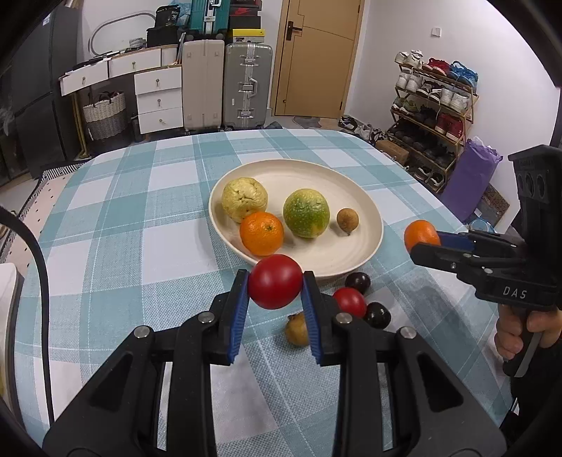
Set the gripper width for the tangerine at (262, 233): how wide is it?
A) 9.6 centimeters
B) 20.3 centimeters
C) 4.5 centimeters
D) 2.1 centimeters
C)
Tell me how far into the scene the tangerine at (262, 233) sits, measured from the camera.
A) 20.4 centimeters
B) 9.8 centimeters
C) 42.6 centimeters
A)
